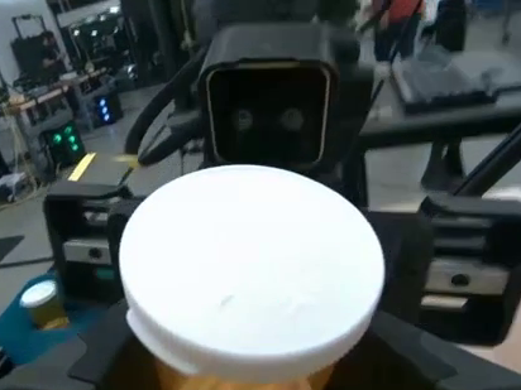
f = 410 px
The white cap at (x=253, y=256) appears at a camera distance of 7.0 cm.
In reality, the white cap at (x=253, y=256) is 4.4 cm wide.
